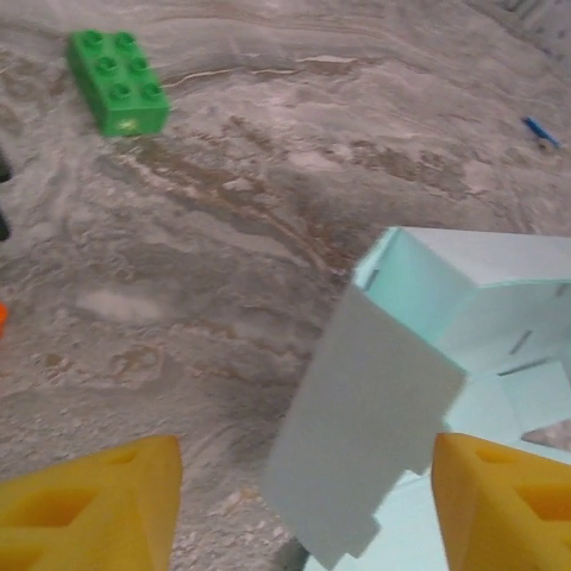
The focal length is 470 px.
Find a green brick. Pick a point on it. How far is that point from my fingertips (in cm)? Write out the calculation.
Where the fingertips would meet: at (305, 461), depth ~ 9.3 cm
Green brick: at (121, 89), depth ~ 21.9 cm
Ahead = object depth - fingertip depth = 21.9 - 9.3 = 12.6 cm
Right of the fingertips ~ -8.5 cm
Down from the fingertips ~ -12.8 cm
Distance = sqrt(ahead**2 + right**2 + down**2) = sqrt(12.6**2 + (-8.5)**2 + (-12.8)**2) = 19.9 cm
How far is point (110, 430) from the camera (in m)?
0.173
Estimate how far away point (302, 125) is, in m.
0.307
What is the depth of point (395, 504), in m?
0.214
